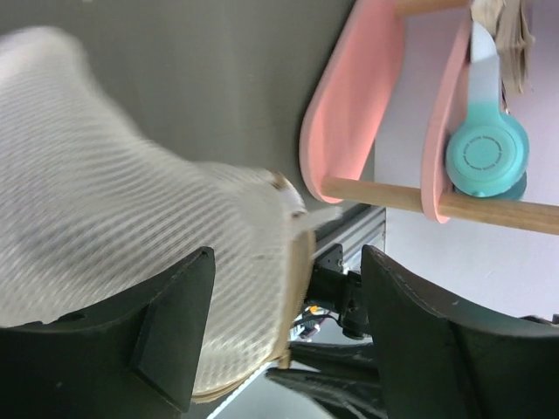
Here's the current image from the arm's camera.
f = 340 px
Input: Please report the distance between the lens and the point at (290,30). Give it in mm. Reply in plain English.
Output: The camera is 435 mm from the point at (290,30).
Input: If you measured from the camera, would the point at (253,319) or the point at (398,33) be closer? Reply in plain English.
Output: The point at (253,319), I think.
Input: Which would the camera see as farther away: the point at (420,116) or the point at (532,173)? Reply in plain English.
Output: The point at (420,116) sits farther back.
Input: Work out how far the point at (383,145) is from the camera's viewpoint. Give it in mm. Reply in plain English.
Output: Close to 737 mm.
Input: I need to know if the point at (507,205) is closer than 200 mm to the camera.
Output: No.
